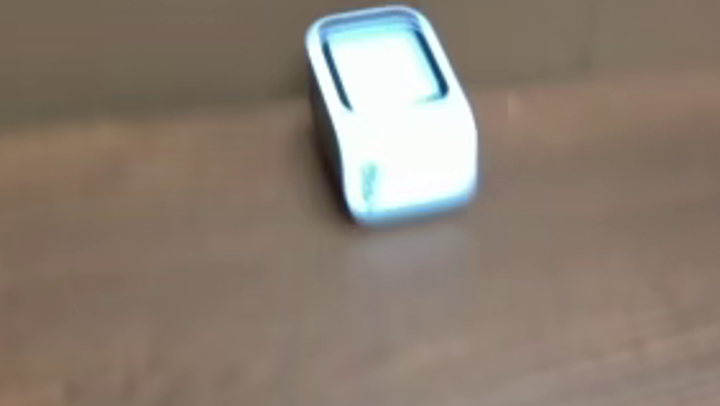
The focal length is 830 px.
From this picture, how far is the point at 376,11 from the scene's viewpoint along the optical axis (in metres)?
0.590

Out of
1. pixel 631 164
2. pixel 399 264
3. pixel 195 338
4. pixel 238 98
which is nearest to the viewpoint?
pixel 195 338

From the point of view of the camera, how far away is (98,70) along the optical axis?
63.0 cm

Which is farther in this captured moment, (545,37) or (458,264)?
(545,37)

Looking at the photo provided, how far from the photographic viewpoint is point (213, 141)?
0.619 metres

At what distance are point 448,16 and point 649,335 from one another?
0.284 m

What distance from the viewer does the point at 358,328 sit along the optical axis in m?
0.489

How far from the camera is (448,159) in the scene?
539 mm

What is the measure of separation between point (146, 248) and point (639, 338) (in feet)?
0.998

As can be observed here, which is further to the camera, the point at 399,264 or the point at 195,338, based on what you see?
the point at 399,264

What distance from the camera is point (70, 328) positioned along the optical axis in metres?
0.481

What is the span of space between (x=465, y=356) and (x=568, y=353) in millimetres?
57

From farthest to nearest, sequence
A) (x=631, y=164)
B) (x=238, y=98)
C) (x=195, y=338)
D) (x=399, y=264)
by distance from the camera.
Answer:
(x=238, y=98) > (x=631, y=164) > (x=399, y=264) > (x=195, y=338)

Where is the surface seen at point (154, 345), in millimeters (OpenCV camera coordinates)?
(-121, 84, 474)

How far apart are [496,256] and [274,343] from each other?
154 millimetres

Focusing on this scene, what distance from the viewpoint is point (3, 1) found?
582 millimetres

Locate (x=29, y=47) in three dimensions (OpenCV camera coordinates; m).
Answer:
(-0.251, -0.118, 0.608)

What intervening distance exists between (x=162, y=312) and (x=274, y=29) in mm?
247

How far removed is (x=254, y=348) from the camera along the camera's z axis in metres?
0.475

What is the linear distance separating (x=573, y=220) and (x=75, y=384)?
0.331m

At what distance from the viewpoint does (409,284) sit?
515 mm

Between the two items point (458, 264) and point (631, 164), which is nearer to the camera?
point (458, 264)

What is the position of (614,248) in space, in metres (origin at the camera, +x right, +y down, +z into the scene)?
(0.158, 0.030, 0.543)
